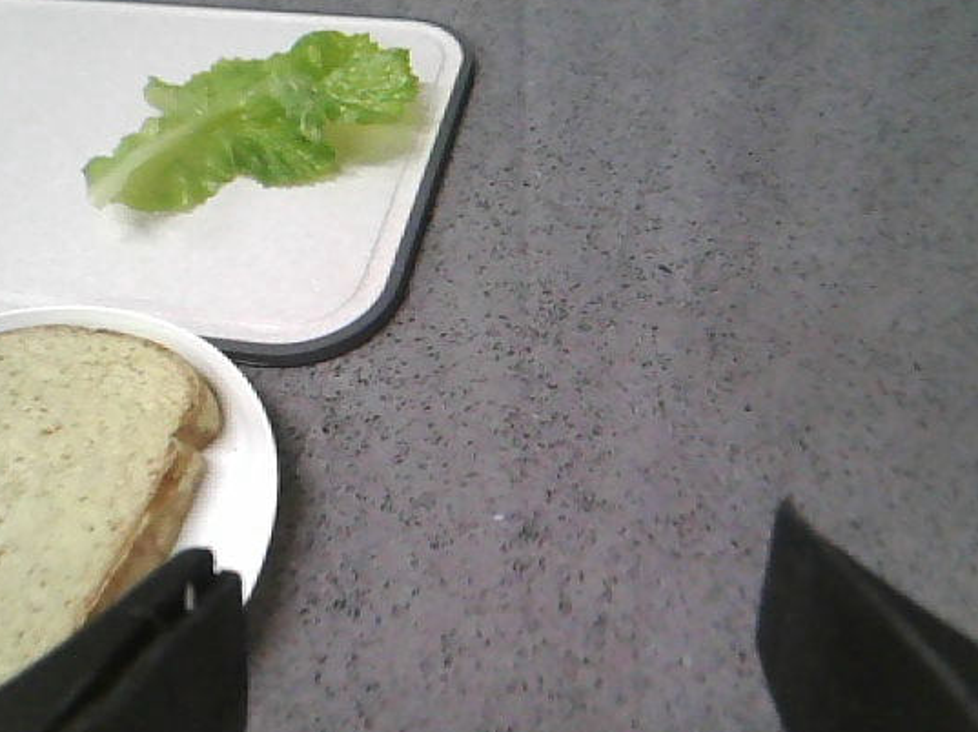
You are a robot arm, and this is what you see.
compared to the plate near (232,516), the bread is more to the left in this shot.
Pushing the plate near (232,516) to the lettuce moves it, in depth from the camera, farther
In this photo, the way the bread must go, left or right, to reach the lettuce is right.
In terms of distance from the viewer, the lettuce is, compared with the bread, farther.
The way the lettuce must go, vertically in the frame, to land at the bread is down.
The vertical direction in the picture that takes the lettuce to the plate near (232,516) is down.
